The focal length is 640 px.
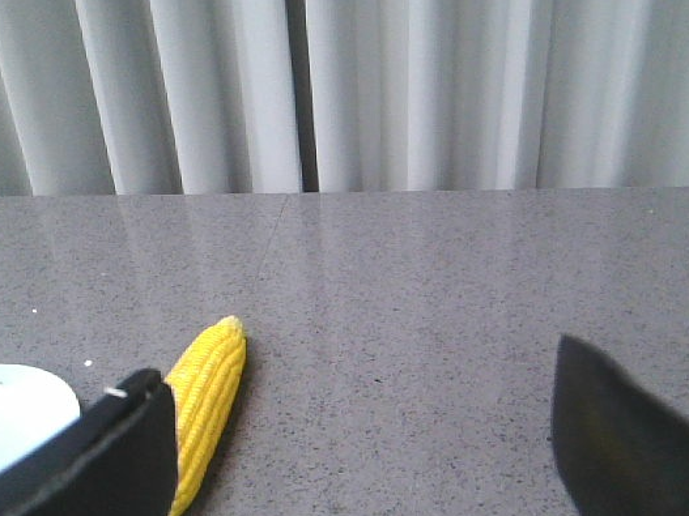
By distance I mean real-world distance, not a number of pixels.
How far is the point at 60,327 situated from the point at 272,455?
0.838 ft

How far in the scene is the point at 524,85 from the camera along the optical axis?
0.736 meters

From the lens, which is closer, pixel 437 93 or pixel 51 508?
pixel 51 508

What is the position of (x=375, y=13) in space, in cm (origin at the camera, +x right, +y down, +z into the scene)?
(3.6, -27.9, 72.8)

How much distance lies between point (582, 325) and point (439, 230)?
209mm

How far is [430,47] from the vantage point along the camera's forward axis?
72.6cm

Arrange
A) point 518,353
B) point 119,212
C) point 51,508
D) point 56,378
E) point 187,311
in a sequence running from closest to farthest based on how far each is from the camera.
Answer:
point 51,508, point 56,378, point 518,353, point 187,311, point 119,212

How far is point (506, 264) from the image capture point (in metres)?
0.633

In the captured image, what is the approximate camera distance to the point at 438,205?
0.763 m

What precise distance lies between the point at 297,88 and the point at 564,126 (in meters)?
0.328

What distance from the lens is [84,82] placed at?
0.798 meters

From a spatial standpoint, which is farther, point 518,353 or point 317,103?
point 317,103

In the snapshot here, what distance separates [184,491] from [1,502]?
1.053 feet

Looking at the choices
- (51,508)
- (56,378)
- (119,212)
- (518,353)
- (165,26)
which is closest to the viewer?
(51,508)

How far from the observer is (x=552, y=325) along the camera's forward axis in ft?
1.774

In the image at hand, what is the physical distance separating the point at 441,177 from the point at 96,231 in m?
0.419

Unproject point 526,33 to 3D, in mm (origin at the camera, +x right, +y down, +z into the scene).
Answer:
(201, -249, 705)

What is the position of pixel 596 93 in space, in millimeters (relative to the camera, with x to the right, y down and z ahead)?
(297, -194, 750)

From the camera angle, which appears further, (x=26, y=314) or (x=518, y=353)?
(x=26, y=314)

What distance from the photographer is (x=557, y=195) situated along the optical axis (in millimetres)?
776

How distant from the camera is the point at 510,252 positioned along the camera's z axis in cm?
65.3

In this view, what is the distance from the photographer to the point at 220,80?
0.789 metres

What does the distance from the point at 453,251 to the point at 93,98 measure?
49.1 cm
